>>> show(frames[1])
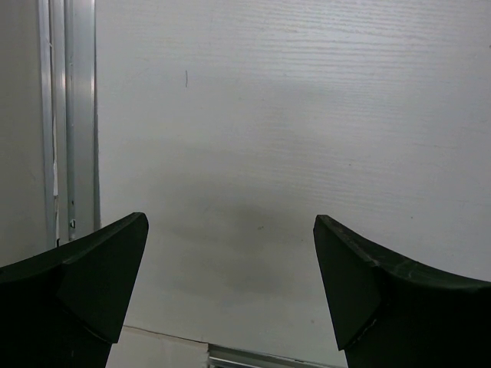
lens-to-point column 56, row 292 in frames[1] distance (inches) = 3.1
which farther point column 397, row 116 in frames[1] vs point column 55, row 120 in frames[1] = point column 55, row 120 in frames[1]
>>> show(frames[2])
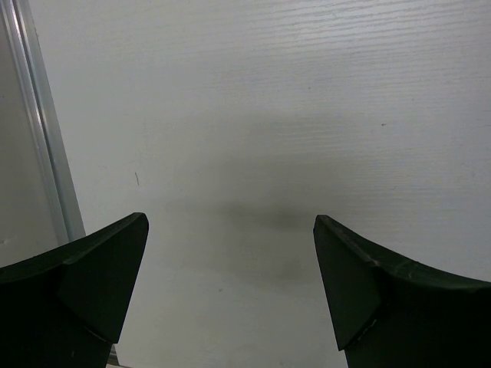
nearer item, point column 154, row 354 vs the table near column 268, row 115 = table near column 268, row 115
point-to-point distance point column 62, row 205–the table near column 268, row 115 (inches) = 10.9
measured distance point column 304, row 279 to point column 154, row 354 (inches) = 8.8
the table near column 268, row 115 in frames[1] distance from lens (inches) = 9.6
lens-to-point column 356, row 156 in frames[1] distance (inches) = 9.5
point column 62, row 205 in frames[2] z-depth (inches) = 14.3
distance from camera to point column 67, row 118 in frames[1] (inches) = 11.6
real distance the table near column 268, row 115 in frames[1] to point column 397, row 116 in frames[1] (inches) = 3.9
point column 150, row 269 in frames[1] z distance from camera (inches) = 11.7
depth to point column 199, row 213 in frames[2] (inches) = 11.5
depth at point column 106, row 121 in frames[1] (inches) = 10.5
